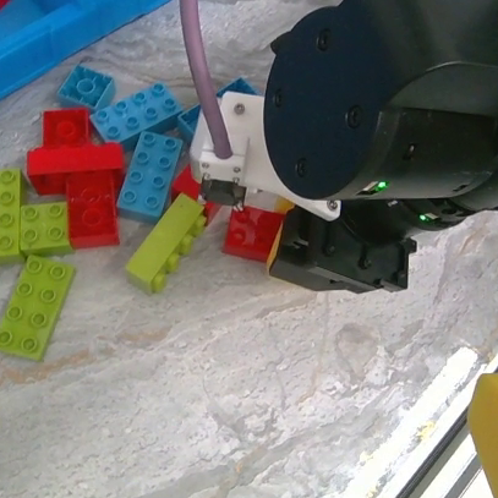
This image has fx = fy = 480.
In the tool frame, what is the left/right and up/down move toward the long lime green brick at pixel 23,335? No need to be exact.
Left: 13 cm; down: 12 cm.
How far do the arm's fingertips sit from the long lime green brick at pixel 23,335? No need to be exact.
Around 24 cm.
